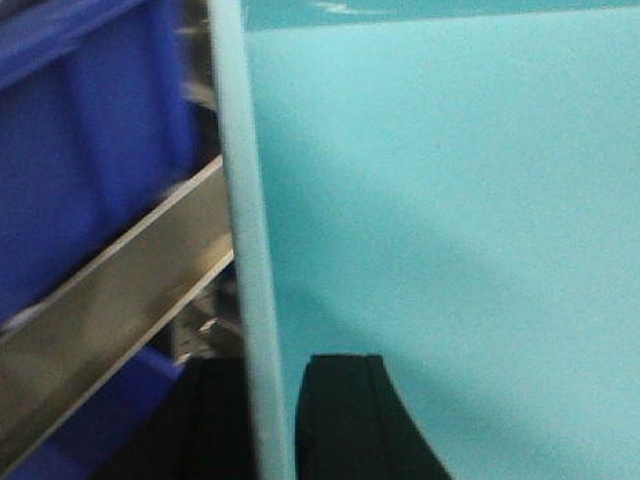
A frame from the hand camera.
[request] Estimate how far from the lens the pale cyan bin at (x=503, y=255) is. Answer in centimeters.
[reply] 19.6 centimeters
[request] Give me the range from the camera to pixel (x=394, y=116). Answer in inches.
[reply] 8.1 inches
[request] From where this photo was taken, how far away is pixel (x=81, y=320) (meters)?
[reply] 0.416 meters
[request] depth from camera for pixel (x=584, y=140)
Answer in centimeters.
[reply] 20.7 centimeters
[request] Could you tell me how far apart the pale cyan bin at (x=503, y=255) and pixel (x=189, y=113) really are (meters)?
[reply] 0.313 meters
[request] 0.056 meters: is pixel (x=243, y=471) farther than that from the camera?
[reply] yes
